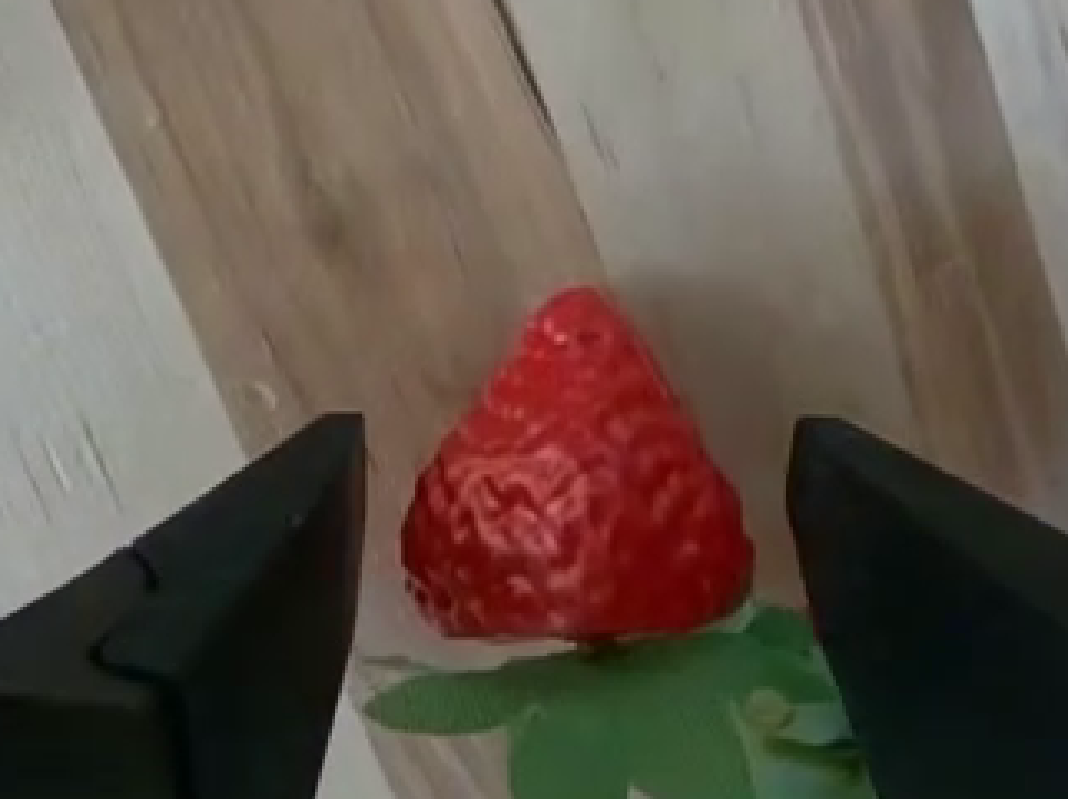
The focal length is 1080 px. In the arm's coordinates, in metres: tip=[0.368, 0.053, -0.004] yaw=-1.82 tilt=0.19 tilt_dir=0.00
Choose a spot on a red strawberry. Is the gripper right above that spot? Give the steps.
Red strawberry: at (575, 485)
Going straight down, the gripper lands at: (602, 472)
Offset right in the image ~ -0.003 m
Offset up in the image ~ 0.004 m
Image right, in the arm's axes = (cos(yaw), sin(yaw)) = (cos(-1.82), sin(-1.82)) = (-0.247, -0.969)
Image up, in the arm's axes = (-sin(yaw), cos(yaw)) = (0.969, -0.247)
Move = offset right * image right + offset up * image up = -0.003 * (-0.247, -0.969) + 0.004 * (0.969, -0.247) = (0.005, 0.002) m
Target = tip + move = (0.368, 0.053) + (0.005, 0.002) = (0.373, 0.055) m
Length of the move = sqrt(0.005**2 + 0.002**2) = 0.005 m
Lined up (within 0.02 m)? 0.005 < 0.02, so yes
